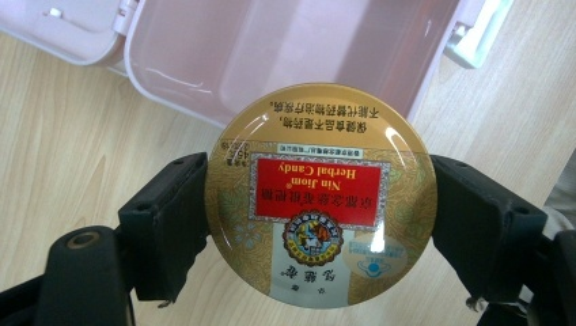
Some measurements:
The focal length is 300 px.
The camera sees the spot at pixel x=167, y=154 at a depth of 29.9 cm.
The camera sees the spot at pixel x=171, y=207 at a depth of 7.1 cm.
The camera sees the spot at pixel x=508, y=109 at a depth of 25.7 cm.
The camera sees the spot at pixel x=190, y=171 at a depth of 8.5 cm.
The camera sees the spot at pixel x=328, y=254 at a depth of 8.7 cm.
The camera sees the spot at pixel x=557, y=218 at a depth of 29.4 cm.
